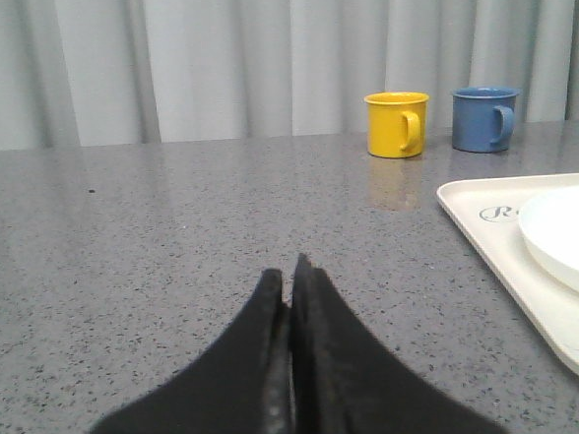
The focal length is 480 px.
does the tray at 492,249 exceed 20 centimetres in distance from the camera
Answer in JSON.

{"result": true}

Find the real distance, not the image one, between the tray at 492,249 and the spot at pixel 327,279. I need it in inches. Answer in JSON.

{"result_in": 10.4}

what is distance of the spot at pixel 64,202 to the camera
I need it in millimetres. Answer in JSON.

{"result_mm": 510}

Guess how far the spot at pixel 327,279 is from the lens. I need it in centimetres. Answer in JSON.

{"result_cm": 11.3}

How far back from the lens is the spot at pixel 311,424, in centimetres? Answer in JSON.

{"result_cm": 8.2}

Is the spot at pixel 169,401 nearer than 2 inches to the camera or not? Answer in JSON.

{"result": false}

